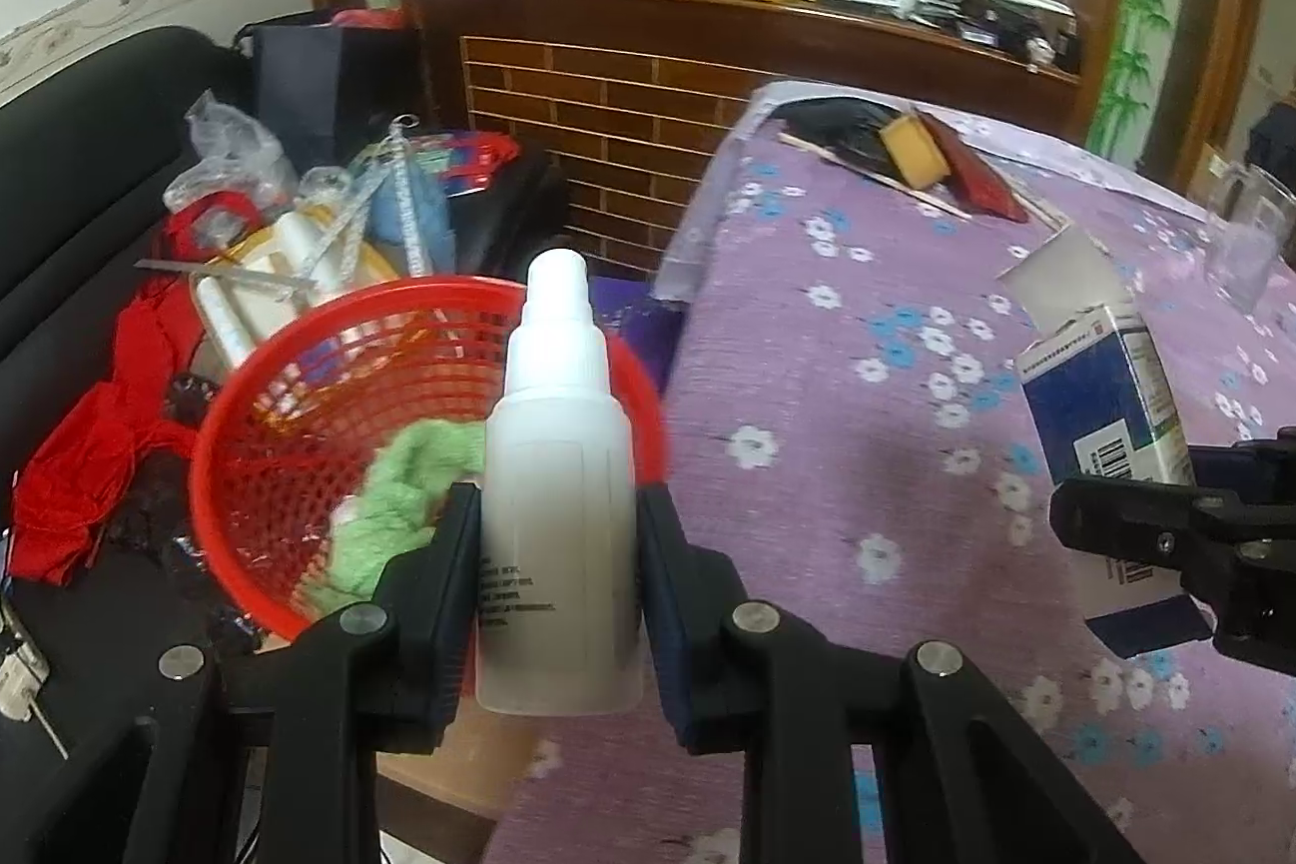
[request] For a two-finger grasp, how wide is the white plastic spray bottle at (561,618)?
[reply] The true width of the white plastic spray bottle at (561,618) is 2.7 centimetres.
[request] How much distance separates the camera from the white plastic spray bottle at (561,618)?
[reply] Along the camera's viewing axis, the white plastic spray bottle at (561,618) is 9.4 centimetres out.
